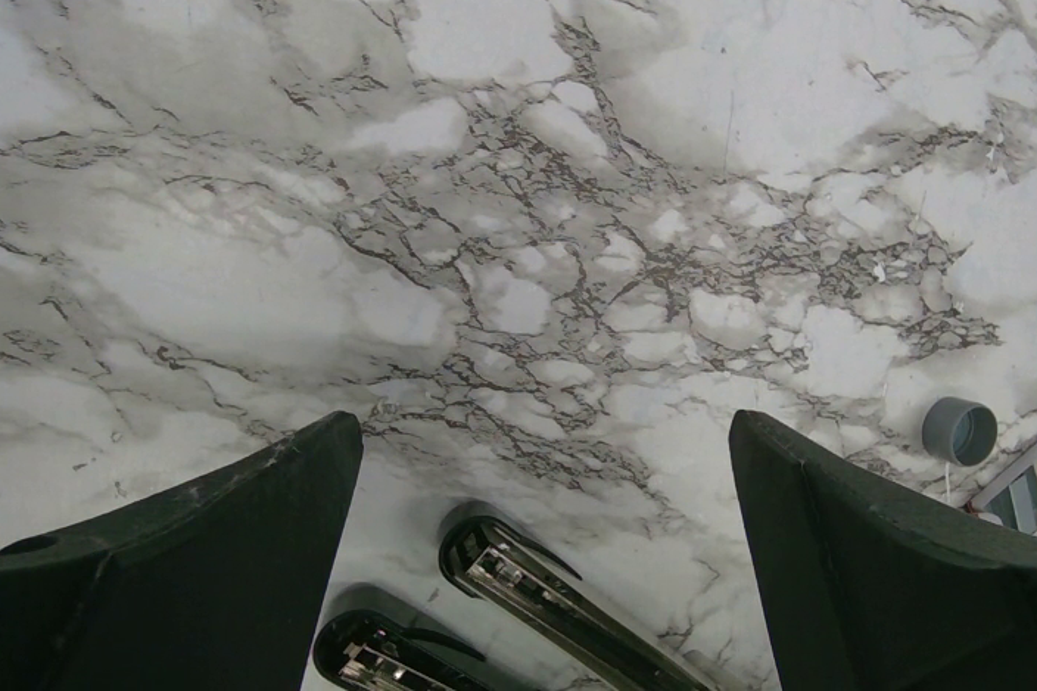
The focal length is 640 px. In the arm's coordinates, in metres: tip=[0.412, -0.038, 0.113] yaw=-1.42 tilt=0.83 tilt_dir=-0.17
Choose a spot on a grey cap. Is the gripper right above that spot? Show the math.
Grey cap: pixel (961, 425)
Spot straight below the gripper: (471, 371)
Gap right in the image ≈ 0.235 m
Gap up in the image ≈ -0.036 m
Image right, in the arm's axes = (cos(yaw), sin(yaw)) = (cos(-1.42), sin(-1.42)) = (0.150, -0.989)
Image up, in the arm's axes = (-sin(yaw), cos(yaw)) = (0.989, 0.150)
Move = gap right × image right + gap up × image up = 0.235 × (0.150, -0.989) + (-0.036) × (0.989, 0.150) = (0.000, -0.238) m
Goal = tip + move = (0.412, -0.038) + (0.000, -0.238) = (0.412, -0.276) m
Distance to move = √(0.000² + (-0.238)²) = 0.238 m
Lined up (within 0.02 m)? 0.238 ≥ 0.02, so no
